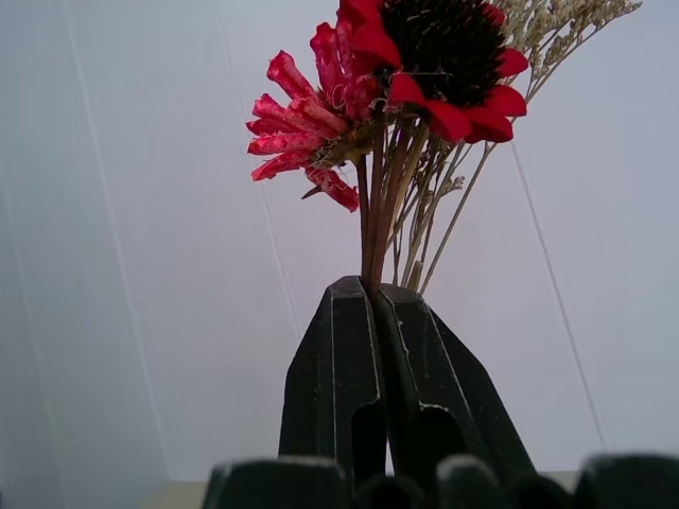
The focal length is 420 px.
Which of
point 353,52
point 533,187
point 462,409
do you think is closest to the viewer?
point 462,409

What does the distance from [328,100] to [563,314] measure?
1.786 ft

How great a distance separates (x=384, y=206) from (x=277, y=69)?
0.151 ft

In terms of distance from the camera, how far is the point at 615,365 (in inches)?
20.50

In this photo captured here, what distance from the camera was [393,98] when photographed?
0.296ft

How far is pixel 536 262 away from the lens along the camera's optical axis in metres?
0.545

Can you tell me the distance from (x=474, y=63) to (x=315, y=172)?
0.149 feet

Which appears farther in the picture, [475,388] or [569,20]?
[569,20]

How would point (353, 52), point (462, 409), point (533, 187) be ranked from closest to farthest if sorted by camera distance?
1. point (462, 409)
2. point (353, 52)
3. point (533, 187)

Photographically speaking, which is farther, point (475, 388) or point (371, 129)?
point (371, 129)

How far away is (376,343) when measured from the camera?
0.069 meters

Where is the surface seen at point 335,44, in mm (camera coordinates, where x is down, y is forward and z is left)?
(-50, 99, 0)

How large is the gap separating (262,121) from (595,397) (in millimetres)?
594

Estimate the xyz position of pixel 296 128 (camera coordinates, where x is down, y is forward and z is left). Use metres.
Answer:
(-0.031, 0.103, 0.009)

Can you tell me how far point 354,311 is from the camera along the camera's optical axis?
3.01 inches

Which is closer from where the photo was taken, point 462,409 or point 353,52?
point 462,409

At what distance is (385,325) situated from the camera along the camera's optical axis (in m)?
0.077

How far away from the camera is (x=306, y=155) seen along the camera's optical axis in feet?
0.350

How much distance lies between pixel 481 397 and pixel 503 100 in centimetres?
7.2

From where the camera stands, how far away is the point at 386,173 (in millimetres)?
100

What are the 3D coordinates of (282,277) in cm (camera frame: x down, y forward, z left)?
(3.8, 69.0, 8.4)

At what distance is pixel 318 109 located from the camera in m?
0.099

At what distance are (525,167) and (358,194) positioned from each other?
492 mm
